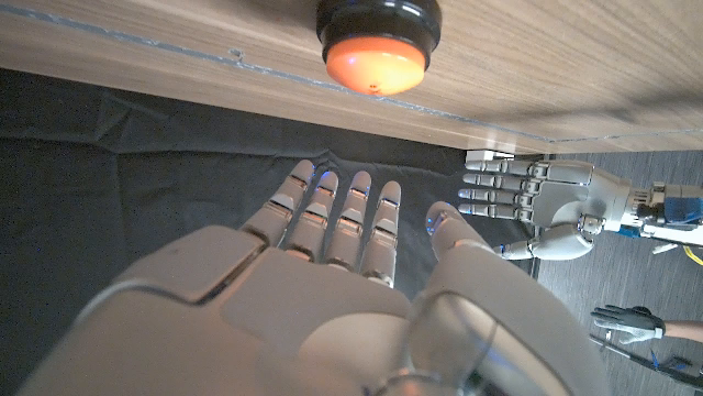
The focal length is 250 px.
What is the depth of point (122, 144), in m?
0.46
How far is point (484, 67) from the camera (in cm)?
22.5
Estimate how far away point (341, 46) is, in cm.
14.9
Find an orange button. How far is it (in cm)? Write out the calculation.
Location: (375, 64)
Edge pixels: (327, 66), (424, 66)
Size in pixels = 424 - 327 = 97 px
Real size ≈ 6.2 cm
Depth = focal length * real size / size in pixels = 250 * 6.2 / 97 = 16.0 cm
